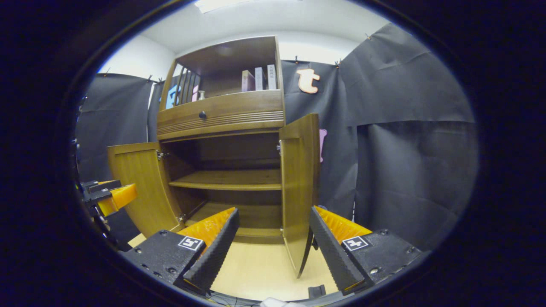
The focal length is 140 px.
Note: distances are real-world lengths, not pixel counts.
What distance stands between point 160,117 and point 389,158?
120.6 centimetres

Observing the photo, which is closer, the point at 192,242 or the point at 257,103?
the point at 192,242

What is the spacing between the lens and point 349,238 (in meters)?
0.07

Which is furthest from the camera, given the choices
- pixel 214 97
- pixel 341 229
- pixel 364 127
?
pixel 364 127

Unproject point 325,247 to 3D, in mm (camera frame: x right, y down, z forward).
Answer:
(43, 86, 84)

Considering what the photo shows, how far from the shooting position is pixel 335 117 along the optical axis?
102.0 centimetres

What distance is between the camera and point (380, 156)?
2.117 feet

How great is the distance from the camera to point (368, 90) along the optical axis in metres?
0.62

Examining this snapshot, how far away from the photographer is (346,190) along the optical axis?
1.06 m

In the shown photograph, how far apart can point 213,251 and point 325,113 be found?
114.5 centimetres

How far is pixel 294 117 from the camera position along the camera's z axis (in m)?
1.01

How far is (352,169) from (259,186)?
909 millimetres

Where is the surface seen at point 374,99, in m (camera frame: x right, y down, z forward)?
(0.617, -0.400, 0.597)

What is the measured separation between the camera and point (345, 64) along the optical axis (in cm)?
74.2

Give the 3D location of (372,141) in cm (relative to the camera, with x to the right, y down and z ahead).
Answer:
(63.1, -10.9, 70.7)

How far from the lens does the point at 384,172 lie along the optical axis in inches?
24.64

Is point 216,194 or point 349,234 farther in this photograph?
point 216,194

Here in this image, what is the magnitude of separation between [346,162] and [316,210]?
1.07m

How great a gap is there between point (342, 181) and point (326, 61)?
1292 mm

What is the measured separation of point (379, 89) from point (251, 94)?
0.74 meters

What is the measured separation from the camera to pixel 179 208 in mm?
553

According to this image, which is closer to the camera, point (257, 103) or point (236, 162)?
point (257, 103)

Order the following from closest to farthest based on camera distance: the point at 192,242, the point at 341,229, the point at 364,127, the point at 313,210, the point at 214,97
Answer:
the point at 192,242 < the point at 341,229 < the point at 313,210 < the point at 214,97 < the point at 364,127
